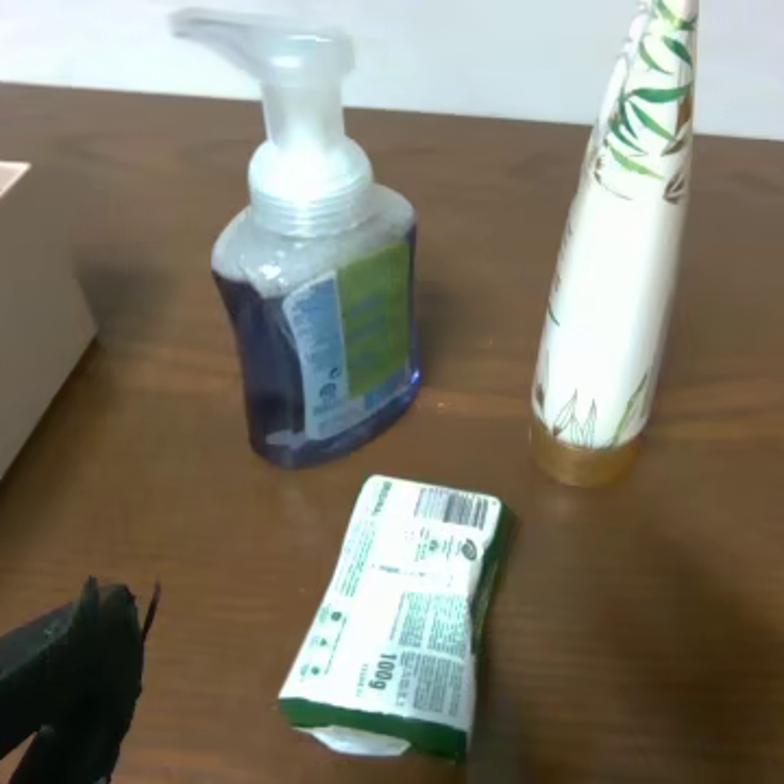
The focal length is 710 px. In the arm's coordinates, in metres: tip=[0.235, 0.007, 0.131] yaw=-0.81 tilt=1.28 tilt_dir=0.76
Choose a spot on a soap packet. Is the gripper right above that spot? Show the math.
Soap packet: pixel (375, 695)
Where the gripper would land: below the image
Gap right in the image ≈ -0.029 m
Gap up in the image ≈ 0.045 m
Image right, in the arm's axes = (cos(yaw), sin(yaw)) = (cos(-0.81), sin(-0.81)) = (0.689, -0.724)
Image up, in the arm's axes = (-sin(yaw), cos(yaw)) = (0.724, 0.689)
Move = gap right × image right + gap up × image up = -0.029 × (0.689, -0.724) + 0.045 × (0.724, 0.689) = (0.013, 0.052) m
Goal = tip + move = (0.235, 0.007) + (0.013, 0.052) = (0.248, 0.059) m
Distance to move = √(0.013² + 0.052²) = 0.054 m
Lined up (within 0.02 m)? 0.054 ≥ 0.02, so no
